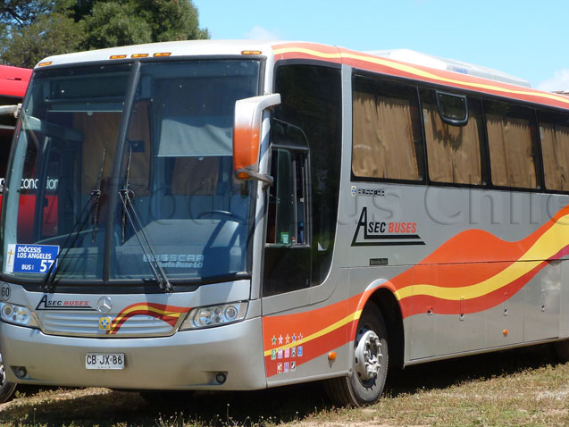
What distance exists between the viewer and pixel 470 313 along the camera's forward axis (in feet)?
43.0

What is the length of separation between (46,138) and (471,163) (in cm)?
526

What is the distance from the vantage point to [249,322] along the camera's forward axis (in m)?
9.40

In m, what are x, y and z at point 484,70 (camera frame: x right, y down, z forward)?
(2.66, -1.90, 14.47)

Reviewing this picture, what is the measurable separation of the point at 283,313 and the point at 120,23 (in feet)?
115

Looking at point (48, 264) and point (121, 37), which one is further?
point (121, 37)

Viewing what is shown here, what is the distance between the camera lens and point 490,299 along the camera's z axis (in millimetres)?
13549

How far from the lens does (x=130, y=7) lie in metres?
44.7

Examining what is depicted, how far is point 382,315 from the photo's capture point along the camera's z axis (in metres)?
11.7

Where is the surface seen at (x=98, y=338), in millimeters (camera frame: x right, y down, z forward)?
(-1623, 1089, 9631)

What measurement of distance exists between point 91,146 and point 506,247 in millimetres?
6111

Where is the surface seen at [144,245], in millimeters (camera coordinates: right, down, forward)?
(-1210, 273, 9493)

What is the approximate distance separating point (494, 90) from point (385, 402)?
4.72 m

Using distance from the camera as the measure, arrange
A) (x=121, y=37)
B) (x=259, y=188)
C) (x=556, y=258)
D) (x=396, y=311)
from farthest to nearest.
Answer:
(x=121, y=37) > (x=556, y=258) > (x=396, y=311) > (x=259, y=188)

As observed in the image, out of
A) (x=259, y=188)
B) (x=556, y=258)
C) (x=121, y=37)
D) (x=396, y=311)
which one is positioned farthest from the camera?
(x=121, y=37)

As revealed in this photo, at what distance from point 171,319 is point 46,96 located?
104 inches

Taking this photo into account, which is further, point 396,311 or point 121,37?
point 121,37

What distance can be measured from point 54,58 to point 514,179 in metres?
6.29

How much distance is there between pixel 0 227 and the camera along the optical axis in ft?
33.7

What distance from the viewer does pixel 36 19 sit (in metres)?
43.1

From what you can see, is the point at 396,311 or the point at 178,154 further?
the point at 396,311

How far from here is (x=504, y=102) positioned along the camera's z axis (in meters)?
14.1

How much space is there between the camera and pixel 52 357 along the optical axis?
9815 mm
